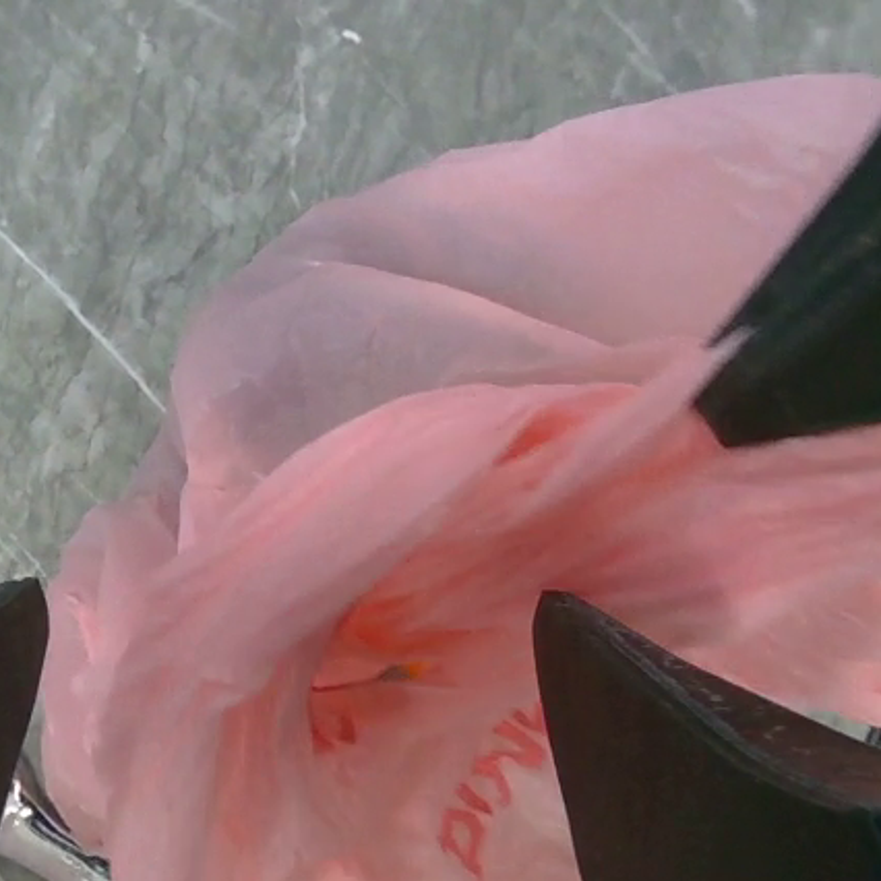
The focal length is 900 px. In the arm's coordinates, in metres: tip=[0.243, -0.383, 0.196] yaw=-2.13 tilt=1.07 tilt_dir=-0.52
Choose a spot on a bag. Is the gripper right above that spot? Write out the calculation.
Bag: at (439, 453)
Going straight down, the gripper lands at: (287, 606)
Offset right in the image ~ 0.024 m
Offset up in the image ~ 0.023 m
Image right, in the arm's axes = (cos(yaw), sin(yaw)) = (cos(-2.13), sin(-2.13)) = (-0.531, -0.848)
Image up, in the arm's axes = (-sin(yaw), cos(yaw)) = (0.848, -0.531)
Move = offset right * image right + offset up * image up = 0.024 * (-0.531, -0.848) + 0.023 * (0.848, -0.531) = (0.007, -0.033) m
New position = tip + move = (0.243, -0.383) + (0.007, -0.033) = (0.250, -0.416) m
Distance to move = sqrt(0.007**2 + (-0.033)**2) = 0.034 m
Lined up (within 0.02 m)? 0.034 >= 0.02, so no
